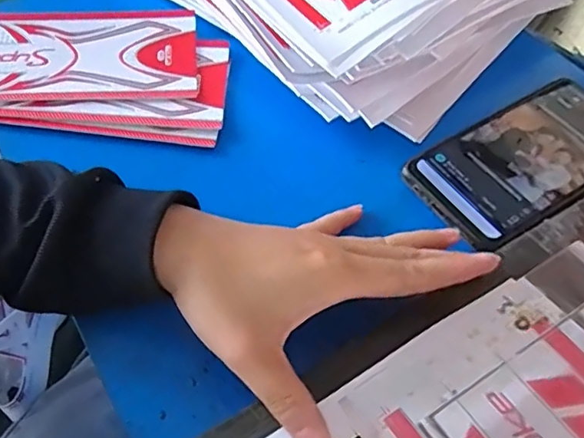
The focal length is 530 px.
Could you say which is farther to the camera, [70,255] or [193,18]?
[193,18]

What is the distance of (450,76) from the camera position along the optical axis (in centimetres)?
43.6

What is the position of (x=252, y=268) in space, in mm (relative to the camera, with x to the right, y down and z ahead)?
(-21, 24, 266)

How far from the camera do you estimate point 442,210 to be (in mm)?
372

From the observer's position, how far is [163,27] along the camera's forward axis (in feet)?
1.388

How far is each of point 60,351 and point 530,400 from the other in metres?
0.591

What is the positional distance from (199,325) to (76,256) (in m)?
0.073

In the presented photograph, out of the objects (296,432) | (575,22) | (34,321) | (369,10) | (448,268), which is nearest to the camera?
(296,432)

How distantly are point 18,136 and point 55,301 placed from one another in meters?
0.154

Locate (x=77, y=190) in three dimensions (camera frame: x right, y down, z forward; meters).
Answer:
(-0.115, -0.015, 0.272)

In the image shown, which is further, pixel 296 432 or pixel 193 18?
pixel 193 18

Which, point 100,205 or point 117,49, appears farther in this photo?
point 117,49

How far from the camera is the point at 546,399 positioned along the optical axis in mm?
292

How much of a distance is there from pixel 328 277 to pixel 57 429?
417mm

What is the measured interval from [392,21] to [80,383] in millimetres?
485

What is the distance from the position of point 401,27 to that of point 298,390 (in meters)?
0.240

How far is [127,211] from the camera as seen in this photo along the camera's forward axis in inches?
10.54

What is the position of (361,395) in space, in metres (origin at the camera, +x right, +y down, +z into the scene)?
(0.031, 0.085, 0.279)

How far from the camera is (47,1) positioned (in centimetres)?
45.9

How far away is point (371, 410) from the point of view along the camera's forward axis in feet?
0.905

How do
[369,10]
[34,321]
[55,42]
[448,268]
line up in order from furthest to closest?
[34,321]
[55,42]
[369,10]
[448,268]

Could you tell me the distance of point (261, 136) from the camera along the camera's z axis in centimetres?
38.1

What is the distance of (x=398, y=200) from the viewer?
37.3 centimetres
